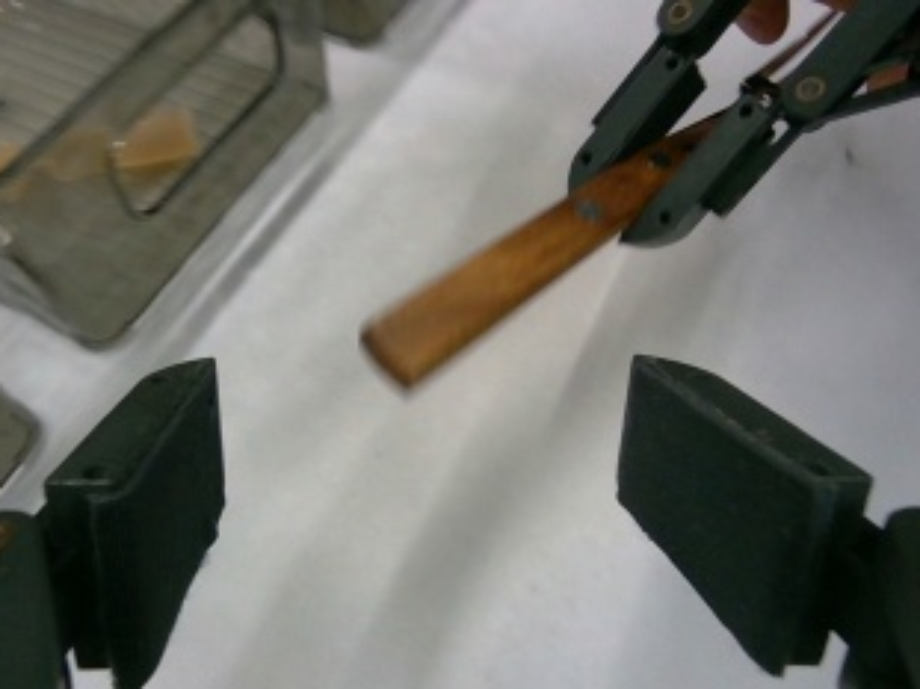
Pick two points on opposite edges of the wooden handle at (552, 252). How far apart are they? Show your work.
Physical span ≈ 1.4 cm
Edge pixels: (529, 219), (565, 270)
Span in pixels = √((565 - 529)² + (270 - 219)²) = 62 px
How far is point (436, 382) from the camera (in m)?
0.203
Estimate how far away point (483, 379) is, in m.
0.203
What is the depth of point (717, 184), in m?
0.147
